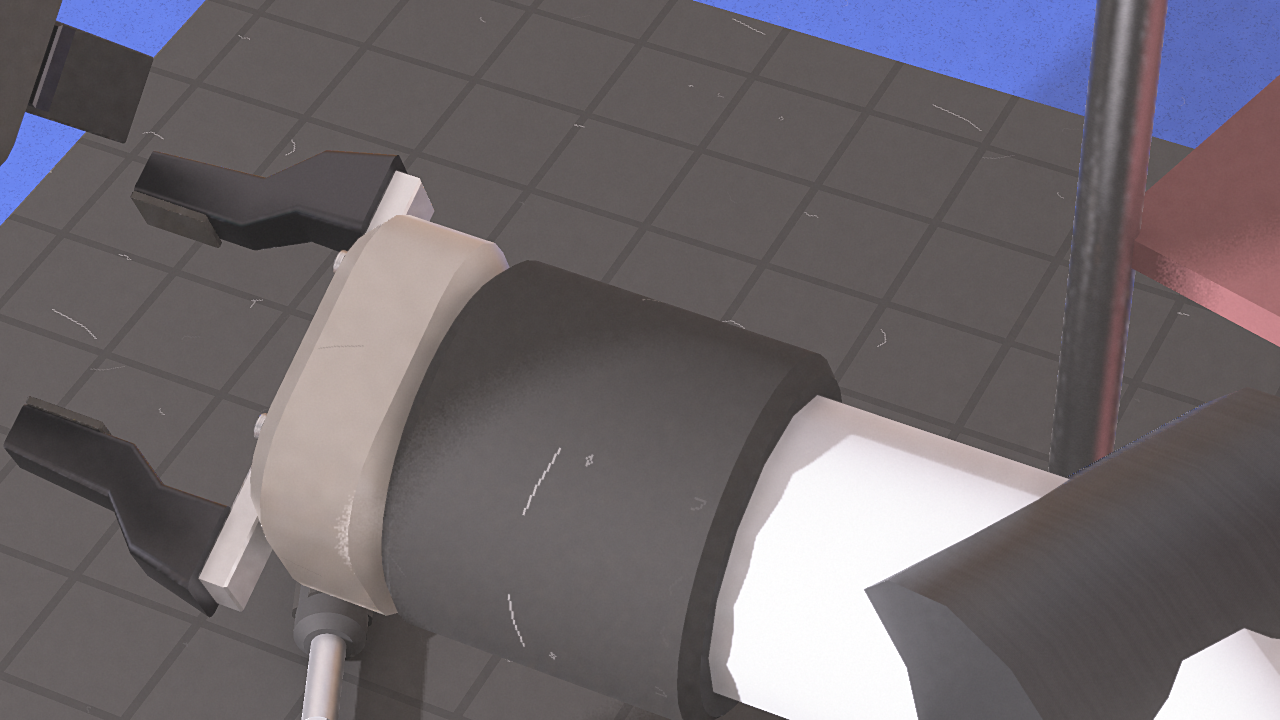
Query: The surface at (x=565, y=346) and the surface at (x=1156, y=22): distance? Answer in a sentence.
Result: Measured point to point, the surface at (x=565, y=346) and the surface at (x=1156, y=22) are 123 mm apart.
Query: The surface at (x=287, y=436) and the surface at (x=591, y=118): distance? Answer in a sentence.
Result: Measured point to point, the surface at (x=287, y=436) and the surface at (x=591, y=118) are 493 mm apart.
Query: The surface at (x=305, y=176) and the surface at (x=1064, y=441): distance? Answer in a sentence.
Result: Measured point to point, the surface at (x=305, y=176) and the surface at (x=1064, y=441) are 163 mm apart.
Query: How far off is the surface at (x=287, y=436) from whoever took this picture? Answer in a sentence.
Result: The distance from the camera to the surface at (x=287, y=436) comes out to 644 mm.
